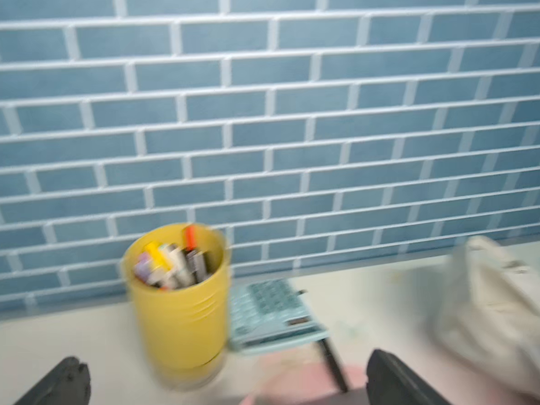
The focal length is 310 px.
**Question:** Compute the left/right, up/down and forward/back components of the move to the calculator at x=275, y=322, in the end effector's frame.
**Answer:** Right 6.4 cm, down 24.6 cm, forward 22.3 cm.

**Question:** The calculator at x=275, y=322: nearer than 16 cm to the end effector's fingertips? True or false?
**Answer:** False.

